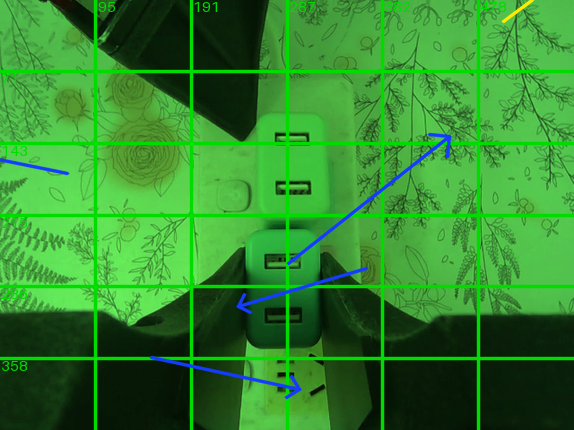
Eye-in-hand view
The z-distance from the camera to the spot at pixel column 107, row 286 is 200 mm.
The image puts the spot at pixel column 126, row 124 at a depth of 210 mm.
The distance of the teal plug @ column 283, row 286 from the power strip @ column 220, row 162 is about 82 mm.
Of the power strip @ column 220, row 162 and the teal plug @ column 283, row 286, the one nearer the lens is the teal plug.
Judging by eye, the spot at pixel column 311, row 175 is 120 mm from the camera.
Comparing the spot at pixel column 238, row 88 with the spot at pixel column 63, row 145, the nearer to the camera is the spot at pixel column 238, row 88.
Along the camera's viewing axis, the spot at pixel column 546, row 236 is 192 mm out.
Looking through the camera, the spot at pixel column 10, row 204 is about 208 mm away.
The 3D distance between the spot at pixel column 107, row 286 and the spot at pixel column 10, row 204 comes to 78 mm.
